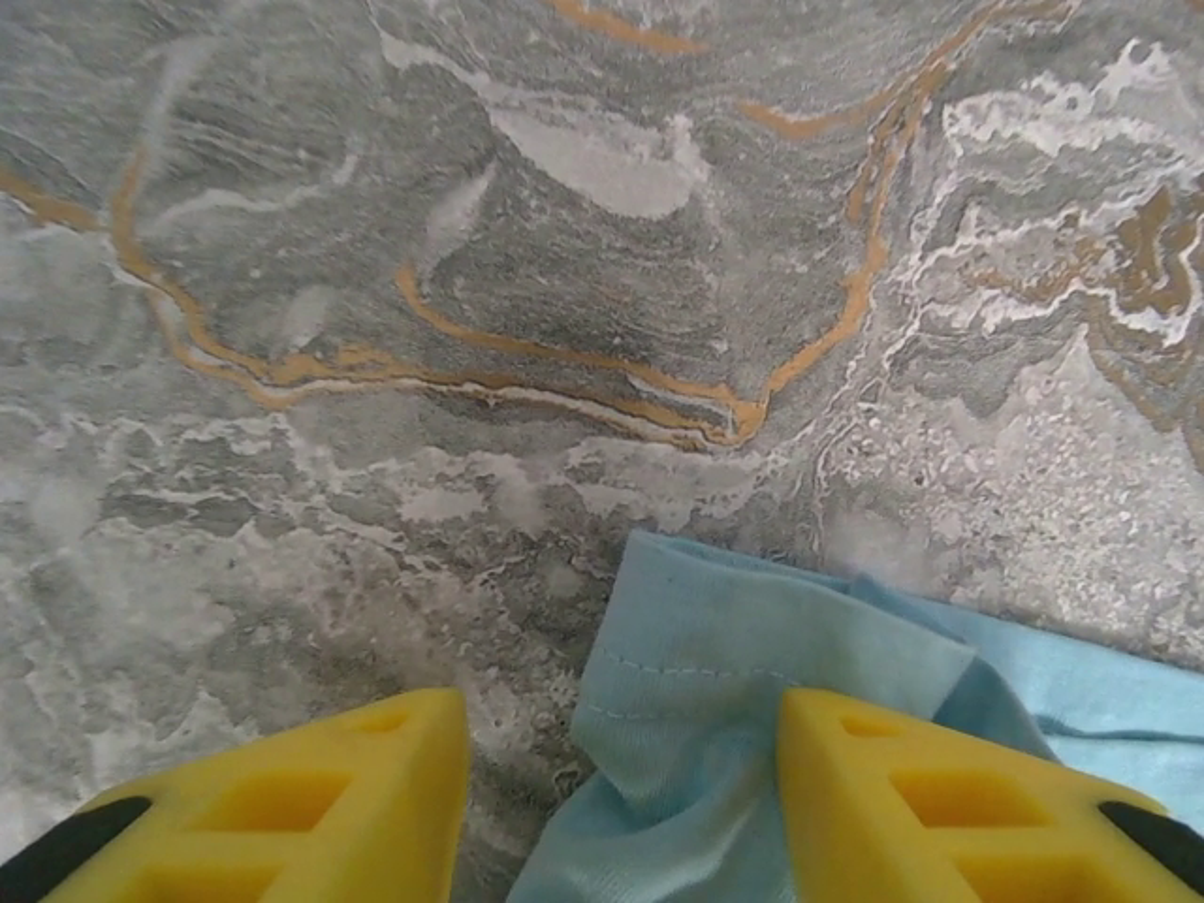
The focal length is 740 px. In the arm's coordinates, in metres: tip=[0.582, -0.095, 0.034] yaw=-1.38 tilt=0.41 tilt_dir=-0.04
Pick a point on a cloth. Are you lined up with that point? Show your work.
Cloth: at (708, 631)
Spot straight below the gripper: (621, 729)
Offset right in the picture: about 0.011 m
Offset up in the picture: about 0.013 m
Picture right, in the arm's axes = (cos(yaw), sin(yaw)) = (cos(-1.38), sin(-1.38)) = (0.190, -0.982)
Picture up, in the arm's axes = (-sin(yaw), cos(yaw)) = (0.982, 0.190)
Move = offset right * picture right + offset up * picture up = 0.011 * (0.190, -0.982) + 0.013 * (0.982, 0.190) = (0.015, -0.008) m
Goal = tip + move = (0.582, -0.095) + (0.015, -0.008) = (0.597, -0.103) m
Distance to move = sqrt(0.015^2 + (-0.008)^2) = 0.017 m
Lined up (within 0.02 m)? 0.017 < 0.02, so yes
